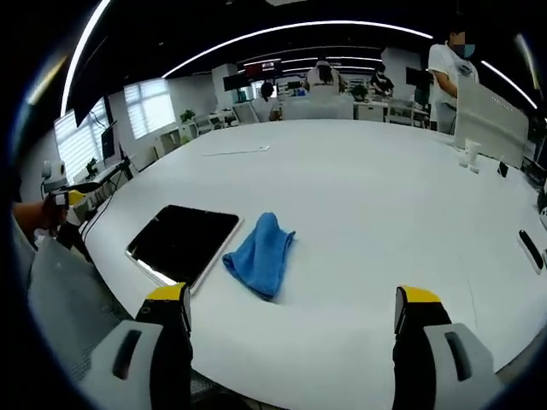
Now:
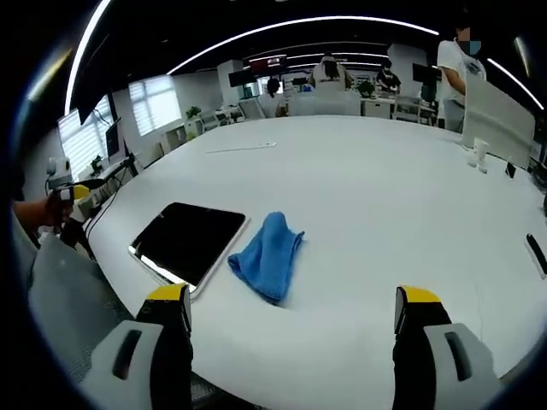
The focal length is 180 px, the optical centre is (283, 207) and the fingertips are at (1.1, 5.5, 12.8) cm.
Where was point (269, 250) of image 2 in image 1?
[262, 248]
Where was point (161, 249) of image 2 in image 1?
[156, 251]
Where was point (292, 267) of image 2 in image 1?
[285, 264]
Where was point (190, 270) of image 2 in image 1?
[185, 270]
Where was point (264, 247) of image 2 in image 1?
[257, 246]
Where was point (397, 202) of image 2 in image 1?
[388, 202]
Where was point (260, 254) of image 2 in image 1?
[253, 253]
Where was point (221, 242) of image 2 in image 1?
[216, 242]
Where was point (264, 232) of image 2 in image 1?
[257, 232]
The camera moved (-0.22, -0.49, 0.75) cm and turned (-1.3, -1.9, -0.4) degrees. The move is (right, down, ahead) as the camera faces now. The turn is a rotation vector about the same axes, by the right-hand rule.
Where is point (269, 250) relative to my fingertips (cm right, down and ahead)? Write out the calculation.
Same point in image 1: (262, 248)
Lens distortion: small
Without the rotation = (262, 248) rotated by (1.3, 1.9, 0.4) degrees = (268, 243)
Shift in y = 243 − 250 = -7 px, too small to triangulate
Estimated depth ≈ 20.3 cm
Right of the camera = (x − centre x) × depth ÷ focal length = (269 − 283) × 20.3 ÷ 180 = -1.6 cm
Down from the camera = (y − centre y) × depth ÷ focal length = (250 − 207) × 20.3 ÷ 180 = 4.8 cm
Offset = (right, down, depth) − fingertips = (-1.6, 4.8, 20.3) − (1.1, 5.5, 12.8) = (-2.7, -0.7, 7.5) cm
Would the fingertips close on that exact spot? no
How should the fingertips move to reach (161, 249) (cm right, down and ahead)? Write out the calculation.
Same point in image 1: (156, 251)
Lens distortion: too large to triangulate
Estimated depth ≈ 24.2 cm
Right of the camera ≈ -19.9 cm
Down from the camera ≈ 6.9 cm
Offset = (right, down, depth) − fingertips = (-19.9, 6.9, 24.2) − (1.1, 5.5, 12.8) = (-21.0, 1.4, 11.4) cm
Would the fingertips close on that exact spot? no
